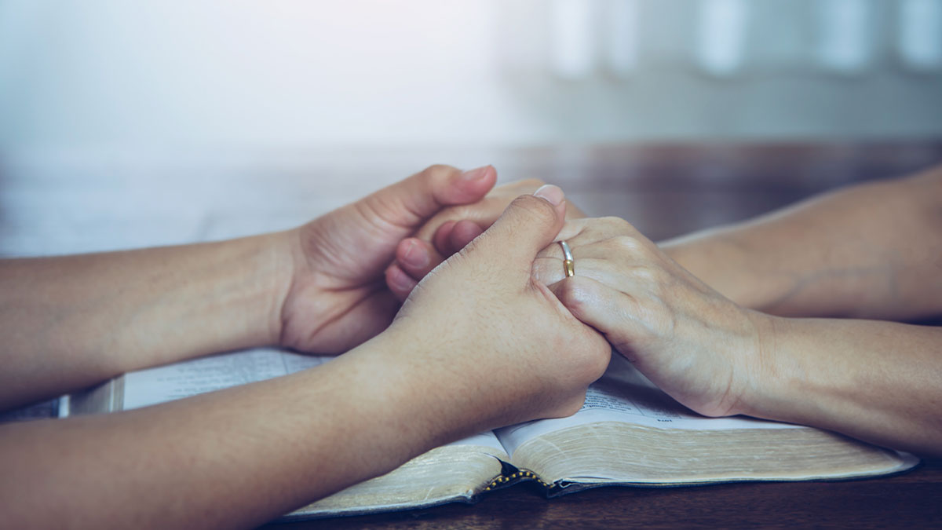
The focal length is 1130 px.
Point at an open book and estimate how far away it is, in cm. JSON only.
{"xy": [543, 448], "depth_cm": 39.4}
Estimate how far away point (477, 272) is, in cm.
40.2
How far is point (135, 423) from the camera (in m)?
0.347
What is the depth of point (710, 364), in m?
0.412
